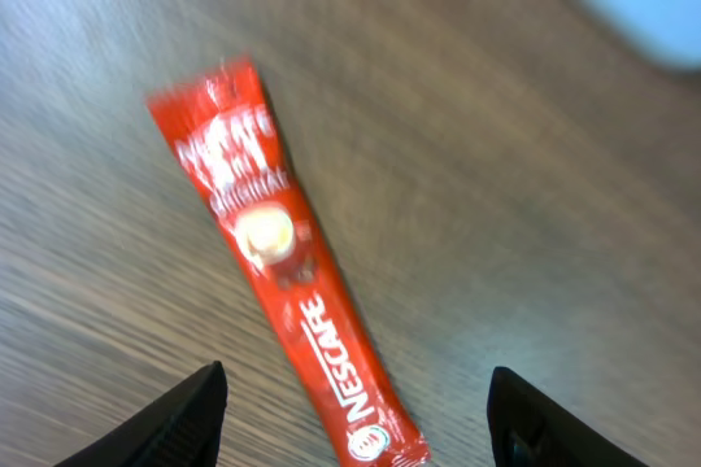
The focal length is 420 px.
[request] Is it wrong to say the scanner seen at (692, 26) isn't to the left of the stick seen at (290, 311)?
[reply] no
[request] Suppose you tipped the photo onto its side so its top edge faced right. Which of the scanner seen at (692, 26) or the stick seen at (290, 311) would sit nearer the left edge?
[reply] the stick
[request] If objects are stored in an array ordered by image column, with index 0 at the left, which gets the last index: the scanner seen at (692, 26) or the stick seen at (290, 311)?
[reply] the scanner
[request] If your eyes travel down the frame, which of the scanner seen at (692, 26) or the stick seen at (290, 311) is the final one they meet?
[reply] the stick
